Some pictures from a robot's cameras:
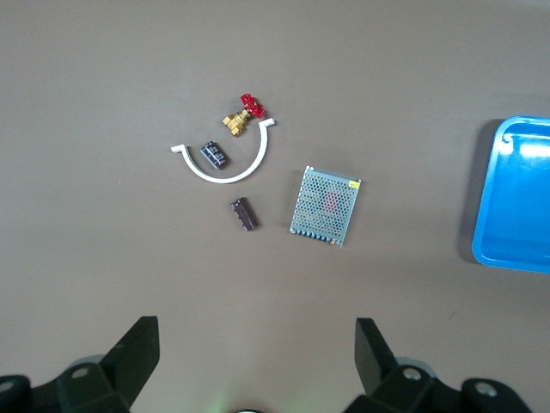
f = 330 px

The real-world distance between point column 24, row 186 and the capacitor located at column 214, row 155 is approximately 41.6 cm.
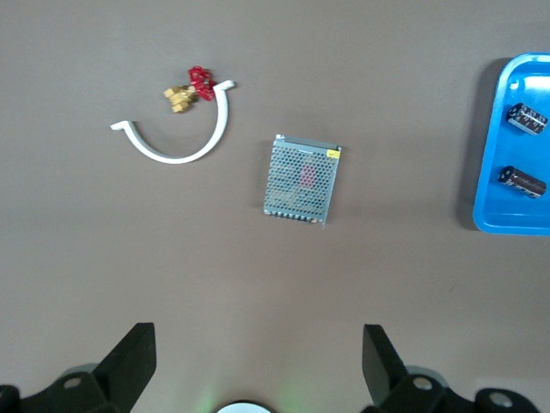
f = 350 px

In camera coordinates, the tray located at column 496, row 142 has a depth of 53.8 cm.
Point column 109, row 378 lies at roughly 11.5 cm from the camera.
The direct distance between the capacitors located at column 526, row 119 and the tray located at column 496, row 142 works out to 5.1 cm.
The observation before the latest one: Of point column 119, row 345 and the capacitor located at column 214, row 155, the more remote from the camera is the capacitor located at column 214, row 155.
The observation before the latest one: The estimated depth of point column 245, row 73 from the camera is 61.6 cm.
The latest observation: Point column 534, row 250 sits 58.3 cm from the camera.
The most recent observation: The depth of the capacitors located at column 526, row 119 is 49.9 cm.
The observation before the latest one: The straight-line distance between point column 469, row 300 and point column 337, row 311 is 25.2 cm.
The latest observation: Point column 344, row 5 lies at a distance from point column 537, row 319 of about 62.4 cm.
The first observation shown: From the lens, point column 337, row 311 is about 66.1 cm away.
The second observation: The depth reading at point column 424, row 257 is 59.8 cm.
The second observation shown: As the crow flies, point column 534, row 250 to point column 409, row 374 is 61.6 cm.
